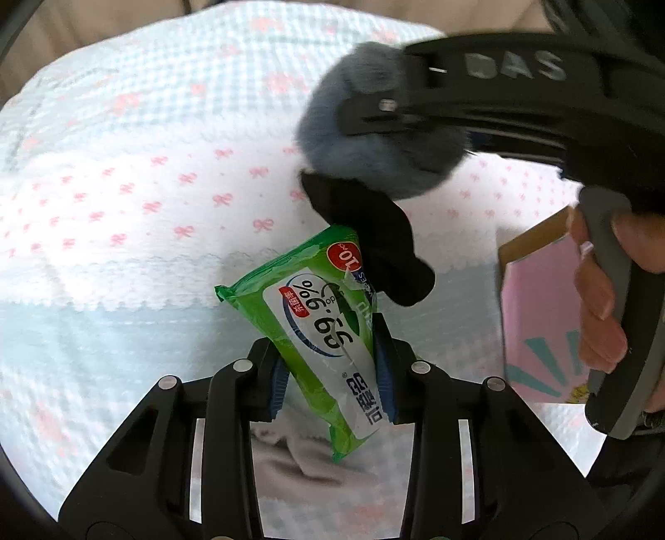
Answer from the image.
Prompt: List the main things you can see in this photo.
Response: packet, fuzzy ball, black cloth item, pink box, patterned fabric, grippers, hand

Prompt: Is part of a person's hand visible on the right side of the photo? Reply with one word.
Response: Yes

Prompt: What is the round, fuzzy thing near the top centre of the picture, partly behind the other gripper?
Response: a grey fluffy ball

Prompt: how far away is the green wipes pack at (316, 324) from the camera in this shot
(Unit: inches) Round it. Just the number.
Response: 4

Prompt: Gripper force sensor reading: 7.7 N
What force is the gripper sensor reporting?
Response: 7.7 N

